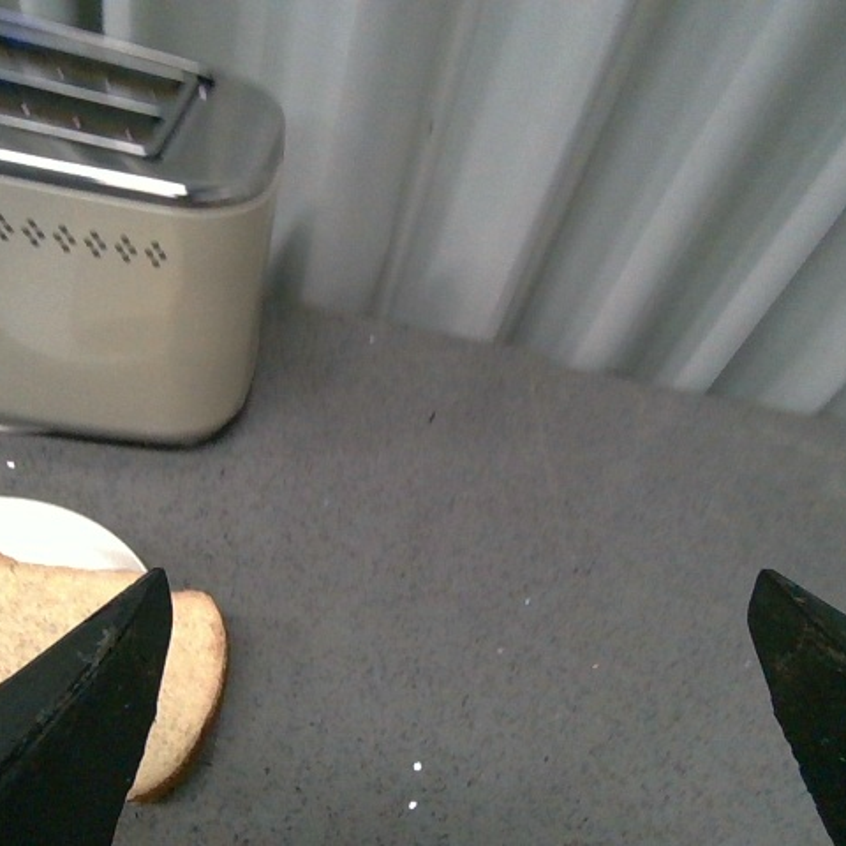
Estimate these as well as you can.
Q: In a coordinate system for this image where y increases upward, would the toaster at [50, 192] get a lower y value than the bread at [7, 608]?
A: no
Q: If the photo is trimmed a little at a time from the top, which of the bread at [7, 608] or the toaster at [50, 192] gets cut off first?
A: the toaster
